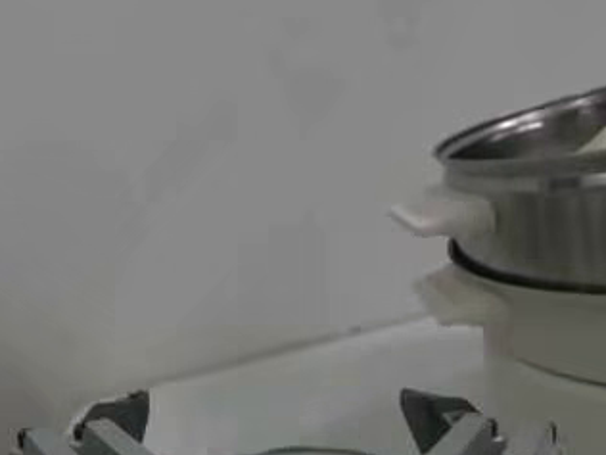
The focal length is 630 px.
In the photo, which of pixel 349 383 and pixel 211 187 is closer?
pixel 349 383

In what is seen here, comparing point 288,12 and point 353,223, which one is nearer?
point 288,12

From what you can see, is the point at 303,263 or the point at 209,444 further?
the point at 303,263

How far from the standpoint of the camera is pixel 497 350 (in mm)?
431

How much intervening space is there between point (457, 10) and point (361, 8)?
10.2 cm

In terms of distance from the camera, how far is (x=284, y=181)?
71.1 cm

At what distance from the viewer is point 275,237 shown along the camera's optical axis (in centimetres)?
72.2

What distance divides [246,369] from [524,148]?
1.259 feet

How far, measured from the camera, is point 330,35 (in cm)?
68.6

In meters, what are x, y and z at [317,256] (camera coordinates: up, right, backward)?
(-0.034, 0.014, -0.731)

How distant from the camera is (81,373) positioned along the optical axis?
725 mm

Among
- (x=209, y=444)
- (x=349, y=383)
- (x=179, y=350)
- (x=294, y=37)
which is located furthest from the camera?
(x=179, y=350)

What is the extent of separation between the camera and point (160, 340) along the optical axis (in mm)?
729

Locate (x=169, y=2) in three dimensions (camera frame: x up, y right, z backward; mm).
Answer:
(235, -142, -661)

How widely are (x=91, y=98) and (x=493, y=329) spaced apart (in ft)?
1.579

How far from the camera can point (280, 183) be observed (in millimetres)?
711

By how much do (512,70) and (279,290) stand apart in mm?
352

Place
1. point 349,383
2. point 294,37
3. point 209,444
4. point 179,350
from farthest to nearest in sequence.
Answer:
point 179,350 > point 294,37 > point 349,383 > point 209,444

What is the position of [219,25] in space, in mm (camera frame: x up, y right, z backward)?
(213, -90, -671)

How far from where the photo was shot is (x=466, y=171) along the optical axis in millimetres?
388

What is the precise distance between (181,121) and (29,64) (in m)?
0.172

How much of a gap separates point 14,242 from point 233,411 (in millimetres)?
314

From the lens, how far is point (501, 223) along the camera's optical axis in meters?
0.377
